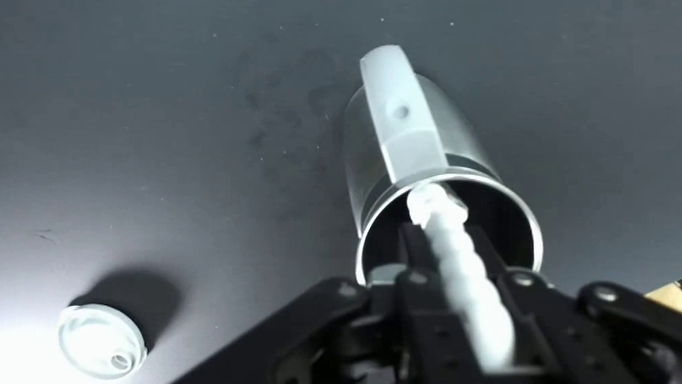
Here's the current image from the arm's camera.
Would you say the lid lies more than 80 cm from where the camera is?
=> No.
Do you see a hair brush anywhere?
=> No.
